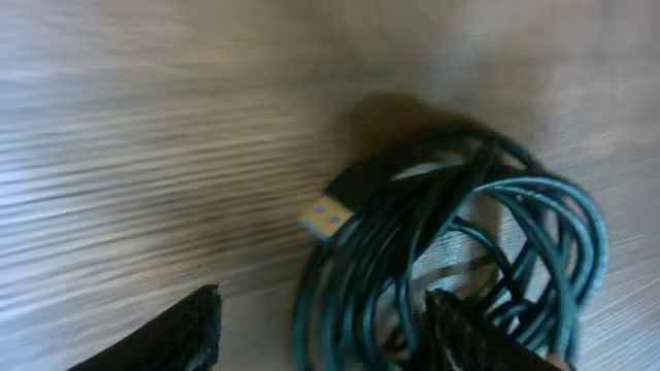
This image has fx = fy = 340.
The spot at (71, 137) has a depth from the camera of 4 inches.
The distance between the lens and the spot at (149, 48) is 4 inches.
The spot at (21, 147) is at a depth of 4 inches.
